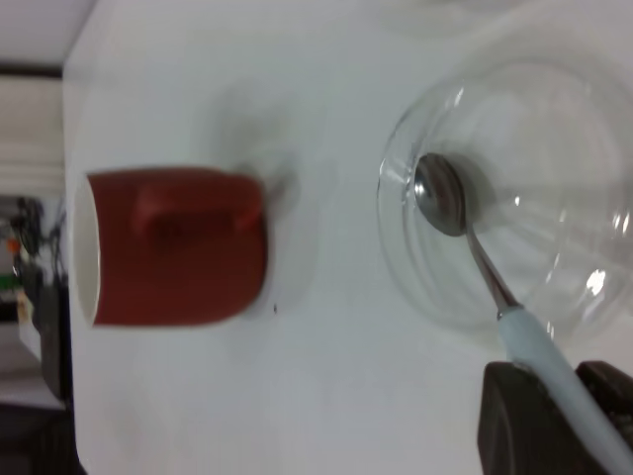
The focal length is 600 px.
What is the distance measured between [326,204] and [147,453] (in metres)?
0.39

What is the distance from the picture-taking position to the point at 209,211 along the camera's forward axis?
0.29m

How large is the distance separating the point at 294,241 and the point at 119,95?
0.39m

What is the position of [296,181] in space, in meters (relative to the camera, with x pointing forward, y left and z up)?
(0.302, 0.008, 0.031)

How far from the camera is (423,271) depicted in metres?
0.22

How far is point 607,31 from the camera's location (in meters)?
0.16

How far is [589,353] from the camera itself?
0.547ft

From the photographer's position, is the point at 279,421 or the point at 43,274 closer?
the point at 279,421

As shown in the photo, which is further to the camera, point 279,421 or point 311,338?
point 279,421

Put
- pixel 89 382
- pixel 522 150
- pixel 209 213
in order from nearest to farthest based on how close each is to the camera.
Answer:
pixel 522 150
pixel 209 213
pixel 89 382

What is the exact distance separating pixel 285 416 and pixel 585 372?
0.728ft

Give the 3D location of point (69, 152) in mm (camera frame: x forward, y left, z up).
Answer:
(877, 350, 130)

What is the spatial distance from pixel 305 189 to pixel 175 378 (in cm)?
25.4

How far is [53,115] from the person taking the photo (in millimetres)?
941

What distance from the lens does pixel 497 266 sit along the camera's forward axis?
192 millimetres

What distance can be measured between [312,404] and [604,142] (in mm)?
189

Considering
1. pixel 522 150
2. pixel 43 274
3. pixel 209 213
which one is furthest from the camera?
pixel 43 274

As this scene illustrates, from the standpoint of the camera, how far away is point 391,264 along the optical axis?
0.24m

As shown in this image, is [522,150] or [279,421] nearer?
[522,150]

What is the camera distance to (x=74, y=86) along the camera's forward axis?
32.90 inches

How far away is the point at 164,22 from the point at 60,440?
2.23 metres

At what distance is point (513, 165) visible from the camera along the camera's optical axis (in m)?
0.19

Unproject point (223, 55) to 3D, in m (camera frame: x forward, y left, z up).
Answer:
(0.378, 0.055, 0.117)
